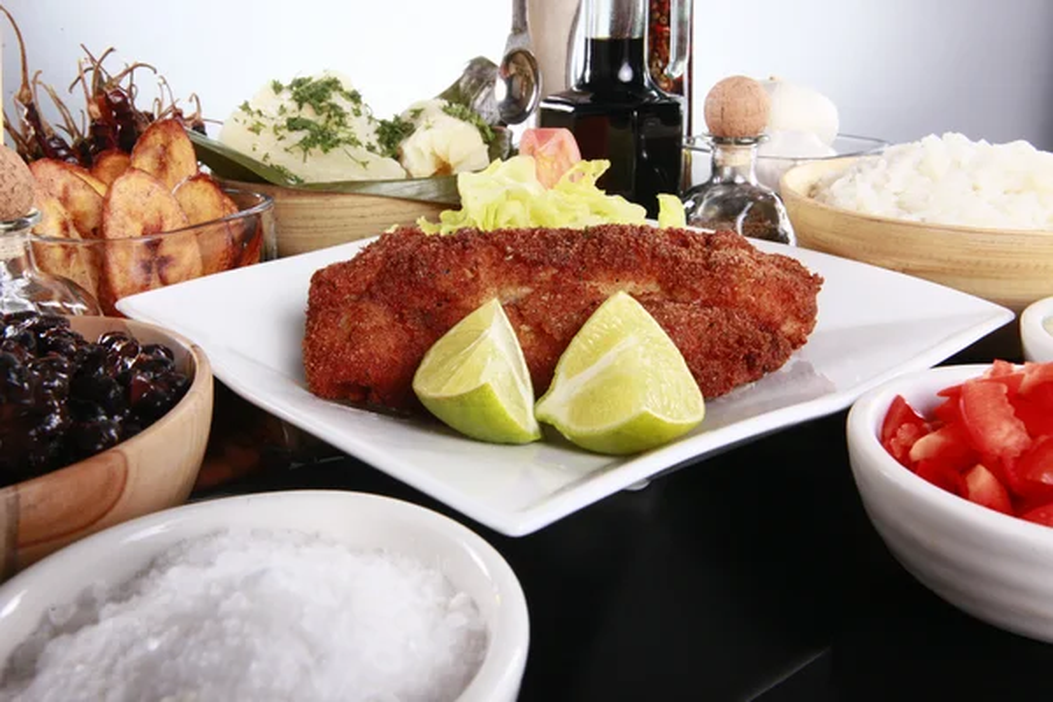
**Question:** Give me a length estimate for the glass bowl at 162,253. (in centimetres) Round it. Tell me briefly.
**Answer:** The span of the glass bowl at 162,253 along its longest direction is 10 cm.

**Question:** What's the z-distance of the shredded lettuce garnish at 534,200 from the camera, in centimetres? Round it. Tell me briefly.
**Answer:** From the viewpoint of this photo, the shredded lettuce garnish at 534,200 is 71 cm away.

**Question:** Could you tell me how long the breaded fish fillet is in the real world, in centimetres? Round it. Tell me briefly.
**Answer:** Lengthwise, the breaded fish fillet comes in at around 20 cm.

